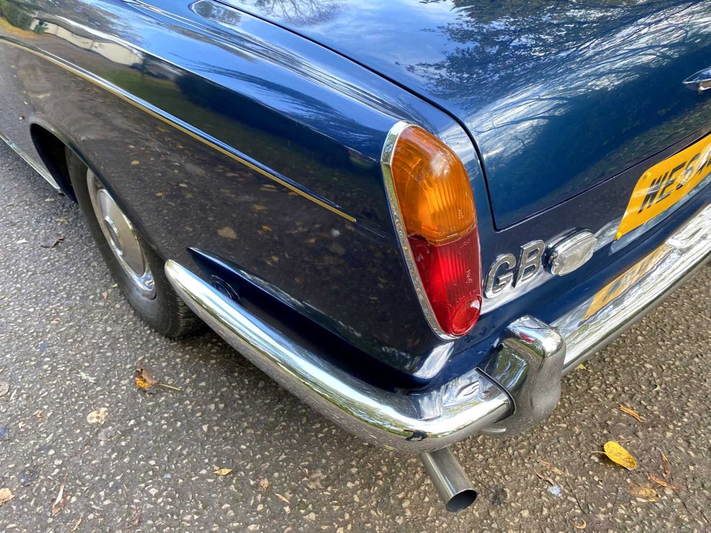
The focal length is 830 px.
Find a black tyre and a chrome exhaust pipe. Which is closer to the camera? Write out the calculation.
Black tyre: at (129, 257), depth ≈ 171.7 cm
Chrome exhaust pipe: at (449, 479), depth ≈ 116.2 cm
Comparison: 116.2 < 171.7
Closer: chrome exhaust pipe
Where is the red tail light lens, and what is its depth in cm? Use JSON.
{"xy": [439, 227], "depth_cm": 99.7}
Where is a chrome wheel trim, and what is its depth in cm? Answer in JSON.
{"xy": [121, 237], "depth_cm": 168.4}
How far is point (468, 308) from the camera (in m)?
1.074
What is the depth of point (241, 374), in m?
1.624
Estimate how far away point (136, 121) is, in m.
1.289
